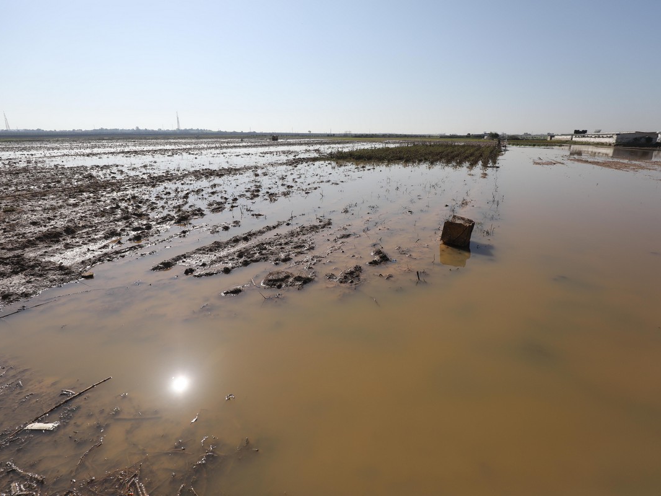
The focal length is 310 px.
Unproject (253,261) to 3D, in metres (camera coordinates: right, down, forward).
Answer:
(-1.84, 0.32, 7.50)

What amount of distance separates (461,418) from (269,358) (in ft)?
8.28

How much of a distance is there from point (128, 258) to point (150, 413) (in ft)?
17.1

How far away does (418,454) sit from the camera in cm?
315

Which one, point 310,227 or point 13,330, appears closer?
point 13,330

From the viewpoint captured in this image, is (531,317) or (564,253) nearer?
(531,317)

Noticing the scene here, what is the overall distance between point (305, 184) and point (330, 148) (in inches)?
1439

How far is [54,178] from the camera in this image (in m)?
18.6

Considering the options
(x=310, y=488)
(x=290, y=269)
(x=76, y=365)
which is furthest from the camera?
(x=290, y=269)

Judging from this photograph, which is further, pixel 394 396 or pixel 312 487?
pixel 394 396

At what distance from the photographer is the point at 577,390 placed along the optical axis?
12.9 feet

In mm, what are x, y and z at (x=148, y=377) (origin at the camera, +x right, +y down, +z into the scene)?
(-2372, 1688, 4069)

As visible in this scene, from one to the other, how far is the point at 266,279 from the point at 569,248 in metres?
7.97

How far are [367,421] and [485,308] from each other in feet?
11.0

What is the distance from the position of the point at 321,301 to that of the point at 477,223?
24.0 feet

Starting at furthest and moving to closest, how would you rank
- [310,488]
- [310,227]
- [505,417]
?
[310,227]
[505,417]
[310,488]

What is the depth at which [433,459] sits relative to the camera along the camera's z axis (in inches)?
122

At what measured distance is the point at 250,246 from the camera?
8.36 meters

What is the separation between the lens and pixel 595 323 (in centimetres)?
520

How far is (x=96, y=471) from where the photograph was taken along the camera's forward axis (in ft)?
9.60

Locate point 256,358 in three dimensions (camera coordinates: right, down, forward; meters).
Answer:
(-1.04, 1.56, 4.42)

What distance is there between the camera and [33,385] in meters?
3.89

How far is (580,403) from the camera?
375 centimetres
